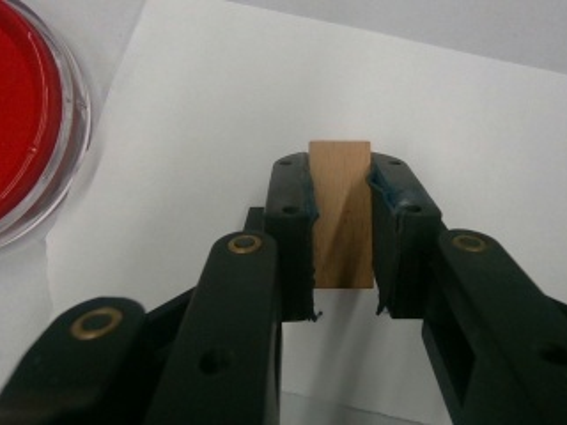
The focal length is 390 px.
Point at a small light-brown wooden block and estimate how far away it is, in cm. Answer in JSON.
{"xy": [339, 158], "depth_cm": 10.1}
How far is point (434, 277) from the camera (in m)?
0.08
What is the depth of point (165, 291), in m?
0.11
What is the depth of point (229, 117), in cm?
11.6
